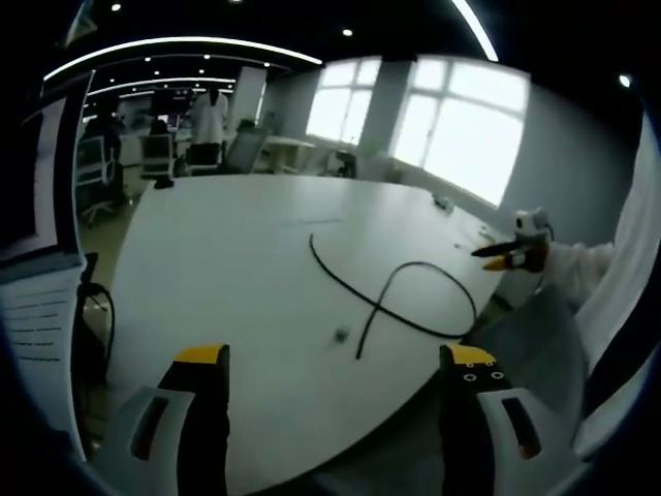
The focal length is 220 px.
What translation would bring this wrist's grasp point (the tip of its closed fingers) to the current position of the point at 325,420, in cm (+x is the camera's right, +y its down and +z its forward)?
(-1.3, 16.3, 10.5)

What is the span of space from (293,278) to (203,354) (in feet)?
1.241

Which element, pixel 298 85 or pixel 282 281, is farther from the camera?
pixel 298 85

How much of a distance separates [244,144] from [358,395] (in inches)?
59.66

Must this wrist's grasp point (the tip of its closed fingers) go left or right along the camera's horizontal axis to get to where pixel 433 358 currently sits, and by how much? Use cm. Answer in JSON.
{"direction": "right", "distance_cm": 18.4}

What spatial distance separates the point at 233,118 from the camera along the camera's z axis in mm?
4176

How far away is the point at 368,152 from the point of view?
302.2 cm

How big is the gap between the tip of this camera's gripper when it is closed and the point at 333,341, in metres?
0.247

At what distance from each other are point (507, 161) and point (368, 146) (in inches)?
78.96

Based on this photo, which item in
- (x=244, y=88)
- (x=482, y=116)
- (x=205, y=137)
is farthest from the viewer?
(x=244, y=88)

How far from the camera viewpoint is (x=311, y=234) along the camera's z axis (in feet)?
2.139

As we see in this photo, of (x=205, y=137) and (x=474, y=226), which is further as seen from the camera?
(x=205, y=137)

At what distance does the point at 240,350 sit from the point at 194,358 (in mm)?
236

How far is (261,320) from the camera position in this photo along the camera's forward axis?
1.123ft

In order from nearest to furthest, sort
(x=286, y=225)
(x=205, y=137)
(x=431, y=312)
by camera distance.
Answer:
1. (x=431, y=312)
2. (x=286, y=225)
3. (x=205, y=137)

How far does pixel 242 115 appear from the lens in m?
4.266

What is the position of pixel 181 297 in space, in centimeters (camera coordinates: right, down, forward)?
(-27.9, 8.7, 32.3)

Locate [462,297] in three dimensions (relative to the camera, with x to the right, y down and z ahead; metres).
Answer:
(0.371, 0.137, 0.543)

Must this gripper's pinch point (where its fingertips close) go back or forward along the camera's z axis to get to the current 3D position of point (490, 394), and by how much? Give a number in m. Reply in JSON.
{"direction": "back", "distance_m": 0.061}

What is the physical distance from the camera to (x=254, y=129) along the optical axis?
125.7 centimetres

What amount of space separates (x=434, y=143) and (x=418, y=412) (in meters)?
2.795

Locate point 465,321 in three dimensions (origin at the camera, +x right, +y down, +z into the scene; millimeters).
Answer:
(327, 179, 451)

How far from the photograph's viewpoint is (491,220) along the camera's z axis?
1930 millimetres

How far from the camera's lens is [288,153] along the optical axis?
3331 mm

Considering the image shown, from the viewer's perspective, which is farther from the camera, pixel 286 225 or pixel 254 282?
pixel 286 225

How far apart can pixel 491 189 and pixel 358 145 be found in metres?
2.071

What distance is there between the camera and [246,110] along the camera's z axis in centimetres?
425.9
